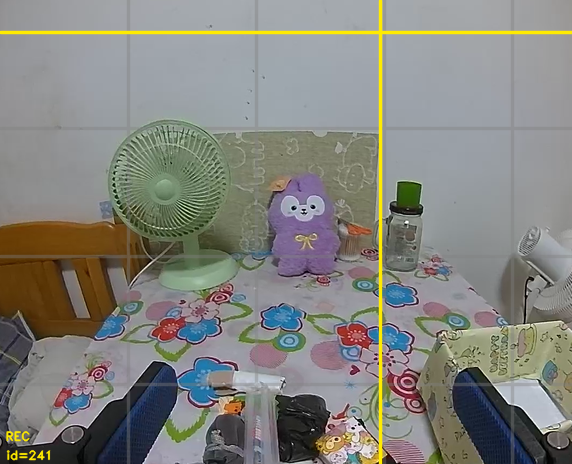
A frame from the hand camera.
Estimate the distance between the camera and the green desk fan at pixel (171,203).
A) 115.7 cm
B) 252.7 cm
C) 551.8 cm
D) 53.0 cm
D) 53.0 cm
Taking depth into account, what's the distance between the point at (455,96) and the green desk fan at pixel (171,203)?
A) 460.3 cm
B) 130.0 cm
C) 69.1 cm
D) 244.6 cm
C) 69.1 cm
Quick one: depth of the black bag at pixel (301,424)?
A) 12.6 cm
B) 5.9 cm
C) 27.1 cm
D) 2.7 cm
C) 27.1 cm
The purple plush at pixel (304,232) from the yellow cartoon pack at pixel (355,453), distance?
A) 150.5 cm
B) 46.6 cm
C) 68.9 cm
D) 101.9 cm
B) 46.6 cm
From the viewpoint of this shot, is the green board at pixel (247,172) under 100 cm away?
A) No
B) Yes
B) Yes
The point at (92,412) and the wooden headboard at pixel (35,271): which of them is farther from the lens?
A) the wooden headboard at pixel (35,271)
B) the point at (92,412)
A) the wooden headboard at pixel (35,271)
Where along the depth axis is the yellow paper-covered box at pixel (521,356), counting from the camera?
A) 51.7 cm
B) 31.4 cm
B) 31.4 cm
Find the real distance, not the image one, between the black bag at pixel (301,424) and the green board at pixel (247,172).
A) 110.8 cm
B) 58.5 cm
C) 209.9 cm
B) 58.5 cm
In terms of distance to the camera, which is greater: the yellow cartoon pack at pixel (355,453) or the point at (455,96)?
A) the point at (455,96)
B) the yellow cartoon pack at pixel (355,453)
A) the point at (455,96)
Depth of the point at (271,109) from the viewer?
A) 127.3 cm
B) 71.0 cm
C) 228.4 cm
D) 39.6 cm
B) 71.0 cm
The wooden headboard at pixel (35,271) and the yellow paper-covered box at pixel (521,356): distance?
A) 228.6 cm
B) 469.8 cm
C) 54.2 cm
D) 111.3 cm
D) 111.3 cm
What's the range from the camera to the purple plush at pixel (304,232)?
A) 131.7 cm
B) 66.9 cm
B) 66.9 cm
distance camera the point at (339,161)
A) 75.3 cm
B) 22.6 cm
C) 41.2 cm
A) 75.3 cm
